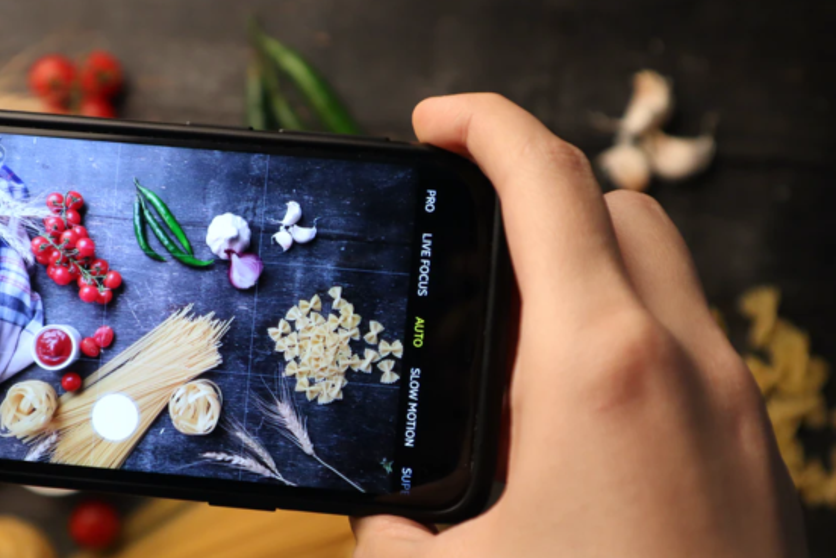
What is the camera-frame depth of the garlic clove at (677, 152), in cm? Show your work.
Opposite edges: (640, 145), (715, 151)
Physical size across the line of sight ≈ 2.1 cm
Apparent size = √((715 - 640)² + (151 - 145)²) = 75 px
Focal length ≈ 1250 px
Depth = focal length × physical size / apparent size = 1250 × 2.1 / 75 = 35.0 cm
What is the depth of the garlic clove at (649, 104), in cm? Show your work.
Opposite edges: (651, 70), (630, 140)
Physical size across the line of sight ≈ 2.1 cm
Apparent size = √((651 - 630)² + (140 - 70)²) = 73 px
Depth = focal length × physical size / apparent size = 1250 × 2.1 / 73 = 36.0 cm
